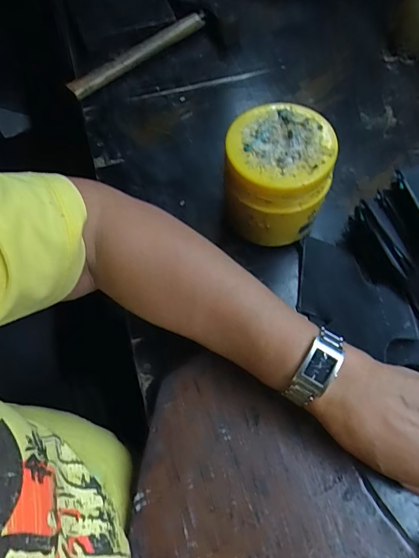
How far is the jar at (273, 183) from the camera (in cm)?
35.2
